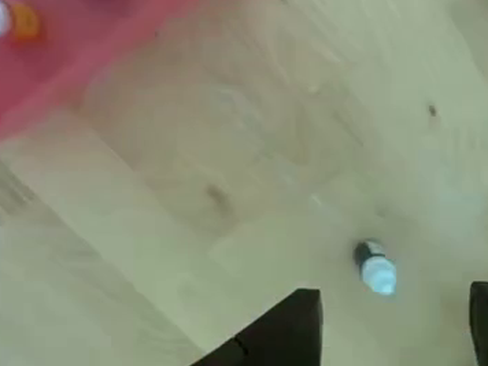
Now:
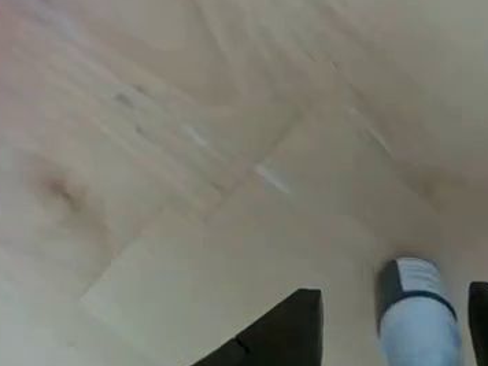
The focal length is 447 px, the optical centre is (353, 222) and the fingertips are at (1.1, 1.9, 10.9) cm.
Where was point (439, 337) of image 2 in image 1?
[388, 273]
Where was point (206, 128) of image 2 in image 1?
[293, 175]
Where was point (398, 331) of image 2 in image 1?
[369, 271]
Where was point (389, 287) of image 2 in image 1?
[365, 252]
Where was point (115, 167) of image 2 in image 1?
[245, 187]
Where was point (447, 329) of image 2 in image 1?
[391, 269]
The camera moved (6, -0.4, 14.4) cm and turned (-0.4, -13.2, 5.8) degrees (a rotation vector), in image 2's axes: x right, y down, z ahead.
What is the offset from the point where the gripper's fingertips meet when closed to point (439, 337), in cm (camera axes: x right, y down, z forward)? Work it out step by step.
In image 1: (388, 273)
Lens distortion: small
With the camera's turn undone = (388, 273) rotated by (0.4, 13.2, -5.8) degrees = (500, 263)
Shift in y = 263 − 337 = -74 px
Pixels from centre = 263 − 222 = 41 px
Depth = (focal length × move down − pixels from centre × move ahead) ÷ shift = (447 × (-0.4) − 41 × 14.4) ÷ (-74) = (-178.8 − 590.4) ÷ (-74) = -769.2 ÷ (-74) = 10.4 cm
Right of the camera = (x − centre x) × depth ÷ focal length = (439 − 353) × 10.4 ÷ 447 = 2.0 cm
Down from the camera = (y − centre y) × depth ÷ focal length = (337 − 222) × 10.4 ÷ 447 = 2.7 cm
From the fingertips = (right, down, depth) − fingertips = (2.0, 2.7, 10.4) − (1.1, 1.9, 10.9) = (0.9, 0.8, -0.5) cm
Between the fingers? yes
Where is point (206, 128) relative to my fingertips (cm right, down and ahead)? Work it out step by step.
In image 1: (293, 175)
Lens distortion: small
With the camera's turn undone = (293, 175) rotated by (0.4, 13.2, -5.8) degrees = (392, 173)
Shift in x = 392 − 206 = 186 px
Pixels from centre = 392 − 353 = 39 px
Depth = (focal length × move right − pixels from centre × move ahead) ÷ shift = (447 × 6 − 39 × 14.4) ÷ 186 = (2682 − 561.6) ÷ 186 = 2120.4 ÷ 186 = 11.4 cm
Right of the camera = (x − centre x) × depth ÷ focal length = (206 − 353) × 11.4 ÷ 447 = -3.7 cm
Down from the camera = (y − centre y) × depth ÷ focal length = (128 − 222) × 11.4 ÷ 447 = -2.4 cm
From the fingertips = (right, down, depth) − fingertips = (-3.7, -2.4, 11.4) − (1.1, 1.9, 10.9) = (-4.8, -4.3, 0.5) cm
Between the fingers? no
